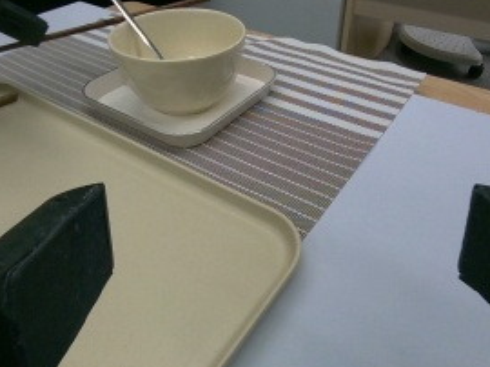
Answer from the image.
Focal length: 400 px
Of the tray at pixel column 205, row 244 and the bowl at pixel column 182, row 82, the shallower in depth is the tray.
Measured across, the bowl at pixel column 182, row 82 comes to 10 cm.
